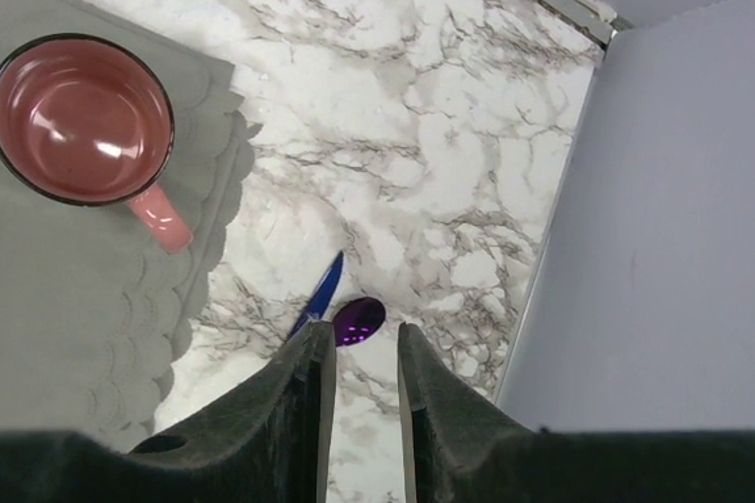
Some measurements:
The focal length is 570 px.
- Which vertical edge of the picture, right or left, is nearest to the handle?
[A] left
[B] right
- [A] left
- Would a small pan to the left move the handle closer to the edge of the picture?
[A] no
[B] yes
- [A] no
